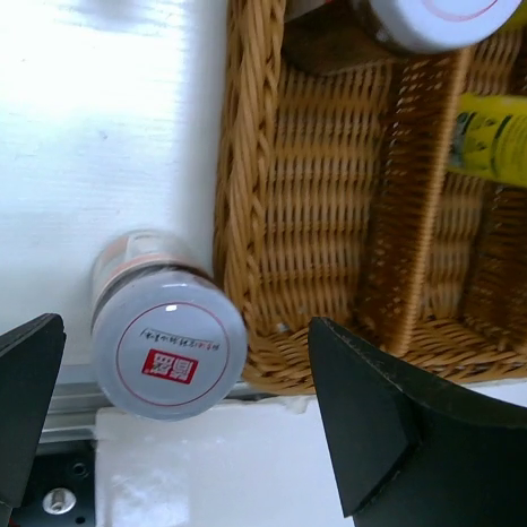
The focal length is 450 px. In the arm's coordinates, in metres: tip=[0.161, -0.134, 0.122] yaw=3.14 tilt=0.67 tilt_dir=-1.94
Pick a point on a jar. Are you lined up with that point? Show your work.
Jar: at (169, 334)
Where the gripper would land, going straight down: (173, 309)
Offset right in the image ≈ -0.002 m
Offset up in the image ≈ -0.010 m
Image right, in the arm's axes = (cos(yaw), sin(yaw)) = (cos(3.14), sin(3.14)) = (-1.000, 0.002)
Image up, in the arm's axes = (-sin(yaw), cos(yaw)) = (-0.002, -1.000)
Move = offset right × image right + offset up × image up = -0.002 × (-1.000, 0.002) + (-0.010) × (-0.002, -1.000) = (0.002, 0.010) m
New position = tip + move = (0.161, -0.134) + (0.002, 0.010) = (0.163, -0.124) m
Length of the move = √(0.002² + 0.010²) = 0.010 m
Lined up (within 0.02 m)? 0.010 < 0.02, so yes
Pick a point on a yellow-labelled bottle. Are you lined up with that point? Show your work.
Yellow-labelled bottle: at (510, 140)
Where the gripper would land, going straight down: (173, 309)
Offset right in the image ≈ 0.161 m
Offset up in the image ≈ 0.061 m
Image right, in the arm's axes = (cos(yaw), sin(yaw)) = (cos(3.14), sin(3.14)) = (-1.000, 0.002)
Image up, in the arm's axes = (-sin(yaw), cos(yaw)) = (-0.002, -1.000)
Move = offset right × image right + offset up × image up = 0.161 × (-1.000, 0.002) + 0.061 × (-0.002, -1.000) = (-0.161, -0.061) m
New position = tip + move = (0.161, -0.134) + (-0.161, -0.061) = (0.000, -0.195) m
Length of the move = √((-0.161)² + (-0.061)²) = 0.172 m
Lined up (within 0.02 m)? 0.172 ≥ 0.02, so no
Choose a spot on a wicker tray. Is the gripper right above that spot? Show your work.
Wicker tray: at (345, 223)
Where the gripper would land, going straight down: (173, 309)
Offset right in the image ≈ 0.124 m
Offset up in the image ≈ 0.014 m
Image right, in the arm's axes = (cos(yaw), sin(yaw)) = (cos(3.14), sin(3.14)) = (-1.000, 0.002)
Image up, in the arm's axes = (-sin(yaw), cos(yaw)) = (-0.002, -1.000)
Move = offset right × image right + offset up × image up = 0.124 × (-1.000, 0.002) + 0.014 × (-0.002, -1.000) = (-0.124, -0.014) m
New position = tip + move = (0.161, -0.134) + (-0.124, -0.014) = (0.037, -0.148) m
Length of the move = √((-0.124)² + (-0.014)²) = 0.125 m
Lined up (within 0.02 m)? 0.125 ≥ 0.02, so no
